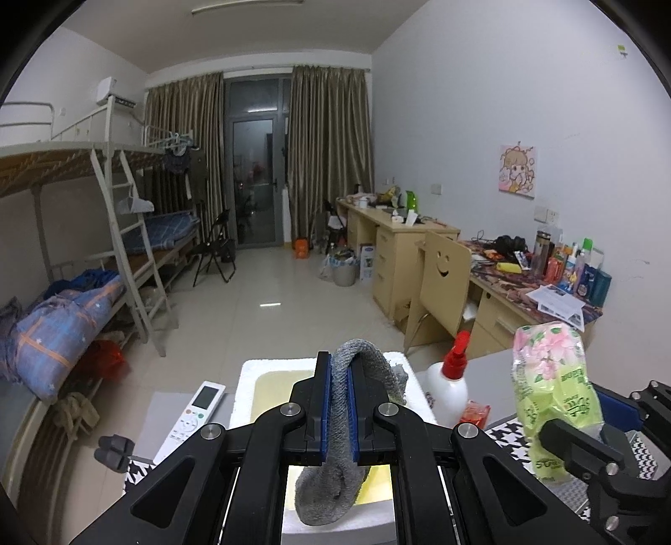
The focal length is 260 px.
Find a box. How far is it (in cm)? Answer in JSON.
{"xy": [367, 250], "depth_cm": 250.8}
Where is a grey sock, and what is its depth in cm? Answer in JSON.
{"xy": [327, 491], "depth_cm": 9.6}
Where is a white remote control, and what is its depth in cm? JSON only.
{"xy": [196, 415], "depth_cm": 33.1}
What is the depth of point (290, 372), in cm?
25.1
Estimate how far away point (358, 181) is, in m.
3.444
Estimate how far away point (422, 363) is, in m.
1.483
